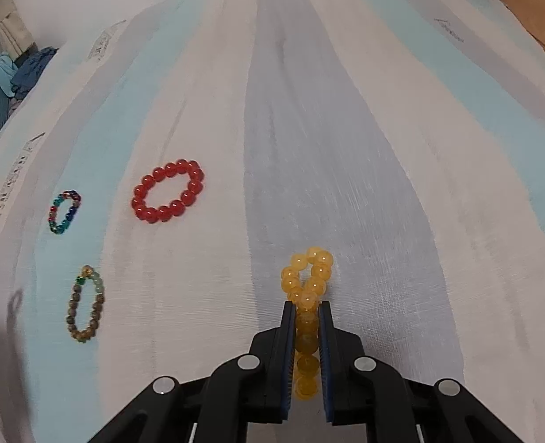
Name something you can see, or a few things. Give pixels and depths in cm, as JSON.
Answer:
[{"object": "striped cloth", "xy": [390, 176], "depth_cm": 23.2}]

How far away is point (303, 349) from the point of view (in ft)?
0.346

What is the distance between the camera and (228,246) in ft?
0.709

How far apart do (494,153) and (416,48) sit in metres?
0.293

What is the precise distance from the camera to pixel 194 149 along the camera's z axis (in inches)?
11.17

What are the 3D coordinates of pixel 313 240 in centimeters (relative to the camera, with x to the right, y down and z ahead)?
(3.2, 1.5, 20.9)

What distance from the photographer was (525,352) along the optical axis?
13.1 centimetres

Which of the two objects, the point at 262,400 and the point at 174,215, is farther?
the point at 174,215

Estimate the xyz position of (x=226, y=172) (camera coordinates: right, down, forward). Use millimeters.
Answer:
(-45, -47, 257)

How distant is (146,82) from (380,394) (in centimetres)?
53.6

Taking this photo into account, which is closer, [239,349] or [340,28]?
[239,349]

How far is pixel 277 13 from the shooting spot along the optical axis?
0.516 metres

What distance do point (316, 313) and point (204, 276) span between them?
0.395 feet

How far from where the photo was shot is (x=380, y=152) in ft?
0.817

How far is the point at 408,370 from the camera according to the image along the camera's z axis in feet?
0.494

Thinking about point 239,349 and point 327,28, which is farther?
point 327,28

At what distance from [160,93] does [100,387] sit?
0.398 meters

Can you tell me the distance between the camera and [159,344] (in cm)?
18.2
